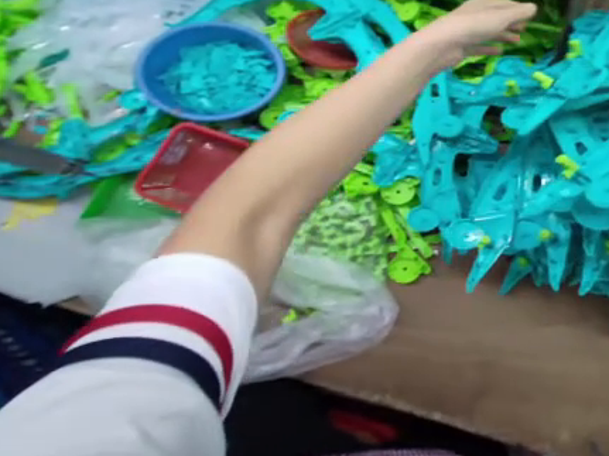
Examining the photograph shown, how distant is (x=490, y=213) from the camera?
48.4cm

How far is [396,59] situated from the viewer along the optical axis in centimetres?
30.3

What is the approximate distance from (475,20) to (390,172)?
0.328 metres

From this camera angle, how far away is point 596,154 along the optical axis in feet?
1.028

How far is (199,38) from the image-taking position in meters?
0.683

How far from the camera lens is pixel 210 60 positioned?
0.692m

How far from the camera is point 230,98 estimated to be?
70.2 cm

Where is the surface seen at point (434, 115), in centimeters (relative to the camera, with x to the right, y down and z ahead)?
(16.9, -19.7, 57.0)

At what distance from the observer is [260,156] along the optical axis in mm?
301

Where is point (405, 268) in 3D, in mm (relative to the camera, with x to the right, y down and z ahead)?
(140, 76, 644)

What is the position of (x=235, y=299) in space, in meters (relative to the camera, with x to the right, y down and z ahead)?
(-0.030, 0.044, 0.264)

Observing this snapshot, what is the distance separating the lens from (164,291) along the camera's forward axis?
0.846ft

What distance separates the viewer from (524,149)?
470mm
